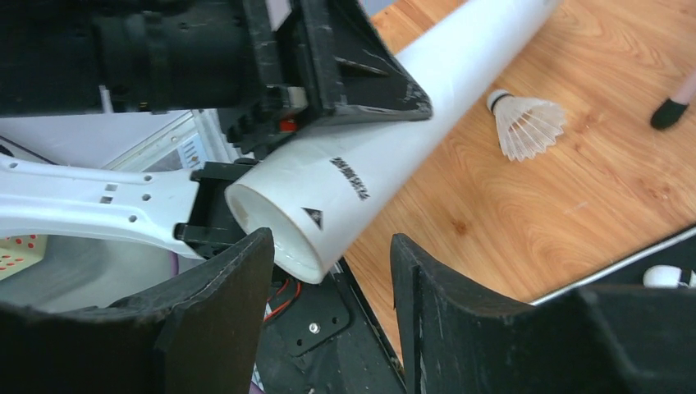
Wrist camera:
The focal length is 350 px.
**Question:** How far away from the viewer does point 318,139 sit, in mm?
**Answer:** 177

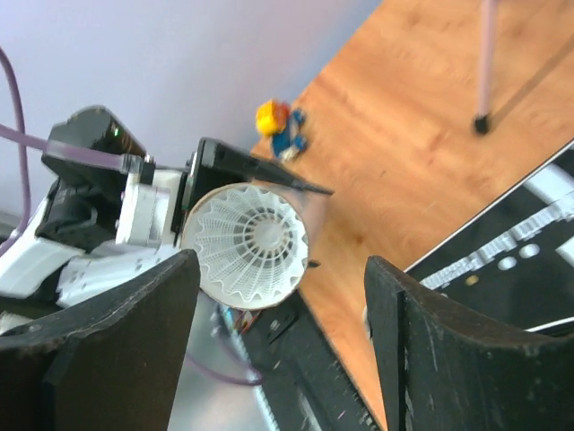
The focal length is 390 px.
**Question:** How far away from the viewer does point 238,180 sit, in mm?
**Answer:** 340

